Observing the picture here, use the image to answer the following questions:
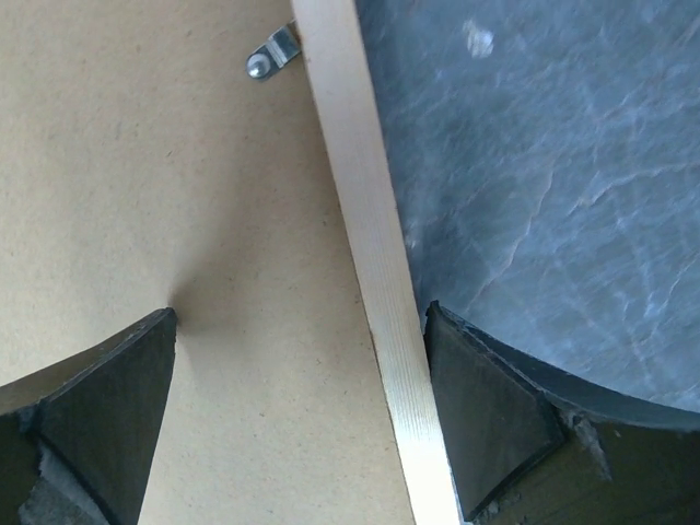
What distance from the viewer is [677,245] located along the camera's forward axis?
0.15m

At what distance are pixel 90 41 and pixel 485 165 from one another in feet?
0.40

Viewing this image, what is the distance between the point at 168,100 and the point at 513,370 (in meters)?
0.12

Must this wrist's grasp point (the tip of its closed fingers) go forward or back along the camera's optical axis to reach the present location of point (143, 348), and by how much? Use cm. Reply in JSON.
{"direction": "back", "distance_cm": 3.6}

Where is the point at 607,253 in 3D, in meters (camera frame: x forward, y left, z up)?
(0.154, -0.079, 0.003)

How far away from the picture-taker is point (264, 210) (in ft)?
0.48

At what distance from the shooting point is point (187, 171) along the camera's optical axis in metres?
0.14

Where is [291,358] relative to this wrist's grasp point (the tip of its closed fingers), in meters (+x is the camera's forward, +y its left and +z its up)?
(0.013, 0.004, -0.016)

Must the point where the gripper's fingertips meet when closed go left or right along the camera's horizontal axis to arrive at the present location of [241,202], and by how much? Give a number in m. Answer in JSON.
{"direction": "left", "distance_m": 0.018}

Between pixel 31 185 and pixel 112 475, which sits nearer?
pixel 112 475

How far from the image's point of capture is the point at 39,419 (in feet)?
0.22

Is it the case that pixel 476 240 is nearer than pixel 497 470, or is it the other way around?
pixel 497 470

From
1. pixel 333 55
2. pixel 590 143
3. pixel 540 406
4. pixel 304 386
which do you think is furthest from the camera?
pixel 304 386

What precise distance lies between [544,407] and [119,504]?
88 mm

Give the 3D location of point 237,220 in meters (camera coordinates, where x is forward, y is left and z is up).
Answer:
(0.148, 0.036, 0.013)

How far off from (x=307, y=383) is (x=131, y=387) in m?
0.07

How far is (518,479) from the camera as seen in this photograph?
0.09 m

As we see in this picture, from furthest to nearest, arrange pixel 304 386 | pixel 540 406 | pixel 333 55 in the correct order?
pixel 304 386, pixel 333 55, pixel 540 406

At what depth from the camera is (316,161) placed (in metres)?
0.14

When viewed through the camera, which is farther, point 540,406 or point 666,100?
point 666,100

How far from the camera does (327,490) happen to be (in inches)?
6.90

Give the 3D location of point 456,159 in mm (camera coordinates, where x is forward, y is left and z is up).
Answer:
(145, -31, 31)

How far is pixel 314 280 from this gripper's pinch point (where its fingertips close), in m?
0.01

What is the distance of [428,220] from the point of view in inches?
5.91

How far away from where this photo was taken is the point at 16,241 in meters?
0.15

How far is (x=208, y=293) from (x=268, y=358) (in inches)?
1.20

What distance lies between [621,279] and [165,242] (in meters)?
0.15
